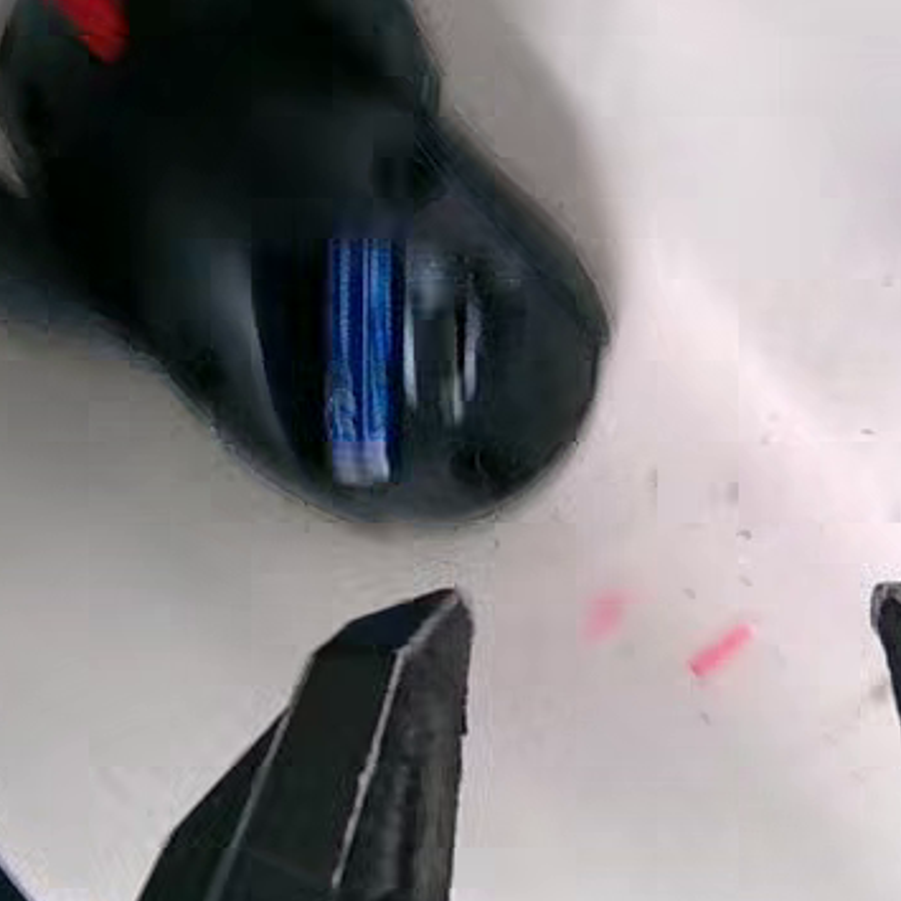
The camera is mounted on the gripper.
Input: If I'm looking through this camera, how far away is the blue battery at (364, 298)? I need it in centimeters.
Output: 14.0 centimeters
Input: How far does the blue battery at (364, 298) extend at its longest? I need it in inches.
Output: 1.4 inches
